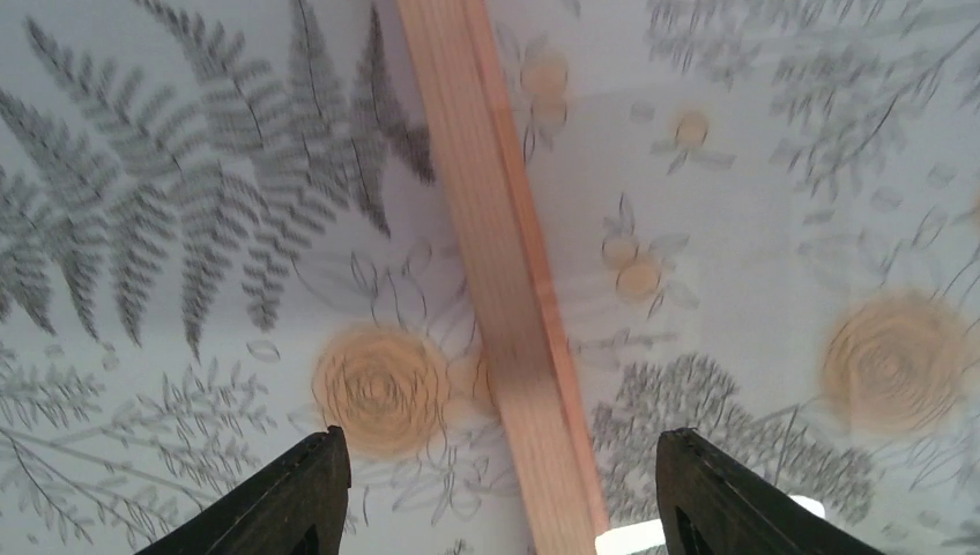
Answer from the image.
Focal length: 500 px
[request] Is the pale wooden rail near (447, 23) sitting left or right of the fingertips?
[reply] The answer is left.
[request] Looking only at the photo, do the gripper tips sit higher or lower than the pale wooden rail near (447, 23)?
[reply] The gripper tips are lower in the photo.
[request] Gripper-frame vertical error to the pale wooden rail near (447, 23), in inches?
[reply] Target offset 3 inches up.
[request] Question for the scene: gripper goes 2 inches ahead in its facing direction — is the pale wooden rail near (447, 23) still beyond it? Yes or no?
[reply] yes
